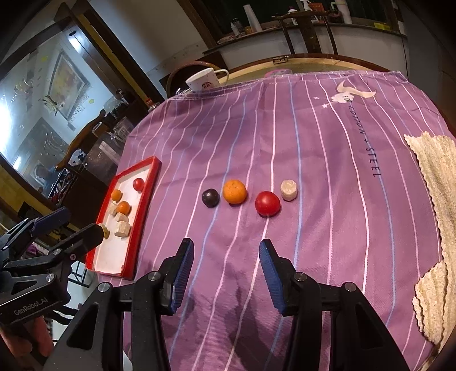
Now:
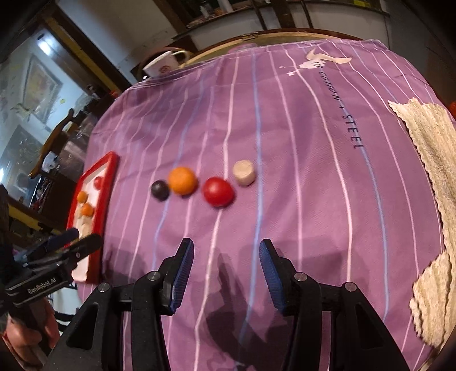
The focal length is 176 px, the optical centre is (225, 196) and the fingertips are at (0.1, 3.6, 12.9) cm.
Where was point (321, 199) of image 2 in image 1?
[347, 215]
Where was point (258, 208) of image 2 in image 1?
[299, 219]
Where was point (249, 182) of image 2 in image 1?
[292, 198]
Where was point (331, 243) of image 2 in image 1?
[352, 251]
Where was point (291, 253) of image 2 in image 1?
[323, 259]
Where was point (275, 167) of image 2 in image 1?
[313, 188]
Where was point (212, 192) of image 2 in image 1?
[264, 203]
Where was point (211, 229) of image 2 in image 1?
[259, 235]
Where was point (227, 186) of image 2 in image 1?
[277, 199]
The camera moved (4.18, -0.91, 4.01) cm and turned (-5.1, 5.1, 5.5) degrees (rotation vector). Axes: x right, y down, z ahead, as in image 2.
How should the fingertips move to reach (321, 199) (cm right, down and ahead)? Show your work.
In image 1: (347, 215)
Lens distortion: too large to triangulate
Estimated depth ≈ 14.8 cm
Right of the camera ≈ 9.0 cm
Down from the camera ≈ 0.3 cm
Offset = (right, down, depth) − fingertips = (9.0, 0.3, 14.8) − (0.1, 3.6, 12.9) = (8.9, -3.3, 1.9) cm
Between the fingers? no
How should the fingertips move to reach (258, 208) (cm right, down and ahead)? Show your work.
In image 1: (299, 219)
Lens distortion: too large to triangulate
Estimated depth ≈ 17.3 cm
Right of the camera = (x − centre x) × depth ÷ focal length = (258 − 225) × 17.3 ÷ 176 = 3.2 cm
Down from the camera = (y − centre y) × depth ÷ focal length = (208 − 196) × 17.3 ÷ 176 = 1.2 cm
Offset = (right, down, depth) − fingertips = (3.2, 1.2, 17.3) − (0.1, 3.6, 12.9) = (3.1, -2.4, 4.4) cm
Between the fingers? no
